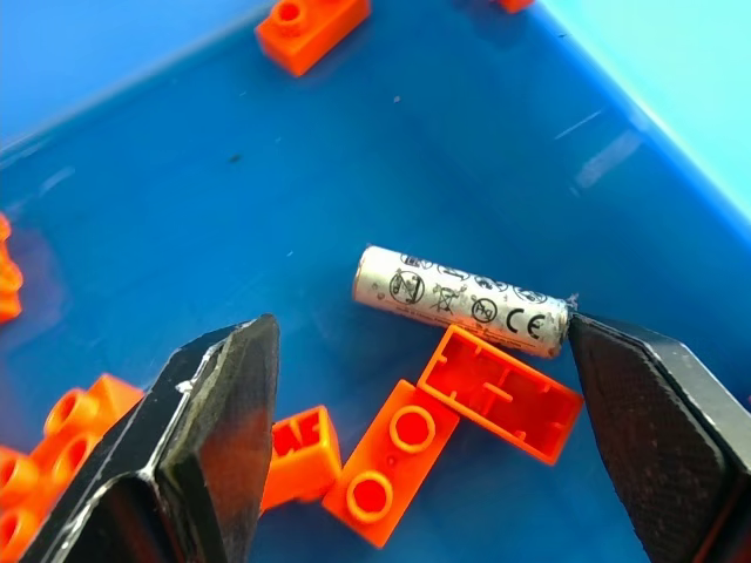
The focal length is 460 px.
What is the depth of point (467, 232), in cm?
11.8
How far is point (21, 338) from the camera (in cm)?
12.1
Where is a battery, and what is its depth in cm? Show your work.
Location: (428, 292)
Edges: (358, 270), (566, 332)
Size in the image = sqrt((566 - 358)^2 + (332 - 270)^2) = 217 px
Physical size ≈ 4.8 cm
Depth = focal length * physical size / size in the image = 460 * 4.8 / 217 = 10.2 cm
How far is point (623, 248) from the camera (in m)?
0.109
